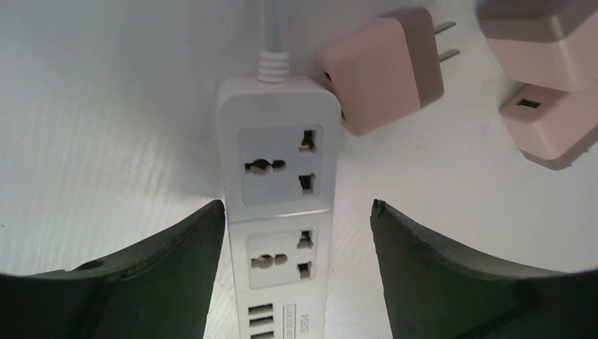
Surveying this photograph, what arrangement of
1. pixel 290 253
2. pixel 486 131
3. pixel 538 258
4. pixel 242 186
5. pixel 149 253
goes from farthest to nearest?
pixel 538 258 > pixel 486 131 > pixel 290 253 > pixel 242 186 > pixel 149 253

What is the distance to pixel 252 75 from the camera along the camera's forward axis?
5.39 inches

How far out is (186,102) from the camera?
13.5 cm

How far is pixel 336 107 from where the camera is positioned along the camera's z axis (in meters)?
0.12

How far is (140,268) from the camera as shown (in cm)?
7.2

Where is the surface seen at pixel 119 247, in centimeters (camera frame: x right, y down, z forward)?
(-9.5, 4.0, 15.7)

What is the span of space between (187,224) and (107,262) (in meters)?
0.03

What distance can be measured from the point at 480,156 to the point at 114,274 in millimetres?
202

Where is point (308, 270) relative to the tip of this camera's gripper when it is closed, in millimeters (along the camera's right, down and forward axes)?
(6, 33, 6)

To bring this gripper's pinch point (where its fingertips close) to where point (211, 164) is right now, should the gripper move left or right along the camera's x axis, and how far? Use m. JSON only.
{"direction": "left", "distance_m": 0.043}

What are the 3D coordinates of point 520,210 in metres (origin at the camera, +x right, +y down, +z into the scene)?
(0.164, 0.030, 0.223)

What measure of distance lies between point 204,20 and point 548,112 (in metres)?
0.17

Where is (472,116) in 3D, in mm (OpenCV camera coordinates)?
(100, -32, 176)

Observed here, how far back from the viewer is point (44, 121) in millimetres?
125

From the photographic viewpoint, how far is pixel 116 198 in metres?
0.15

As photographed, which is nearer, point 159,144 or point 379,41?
point 379,41

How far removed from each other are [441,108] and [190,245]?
0.480 feet

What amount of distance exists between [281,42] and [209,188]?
0.08 meters

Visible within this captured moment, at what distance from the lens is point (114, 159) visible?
0.14m

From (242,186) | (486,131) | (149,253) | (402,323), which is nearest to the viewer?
(149,253)

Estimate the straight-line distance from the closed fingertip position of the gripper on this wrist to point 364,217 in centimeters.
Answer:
5.9

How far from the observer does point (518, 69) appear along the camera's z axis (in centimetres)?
15.2

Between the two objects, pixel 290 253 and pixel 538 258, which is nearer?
pixel 290 253

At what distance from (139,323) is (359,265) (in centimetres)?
16.0

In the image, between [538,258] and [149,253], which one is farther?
[538,258]

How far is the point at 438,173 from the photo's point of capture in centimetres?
18.8

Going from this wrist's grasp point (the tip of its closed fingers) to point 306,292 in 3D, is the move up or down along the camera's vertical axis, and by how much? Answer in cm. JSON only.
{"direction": "down", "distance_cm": 4.7}
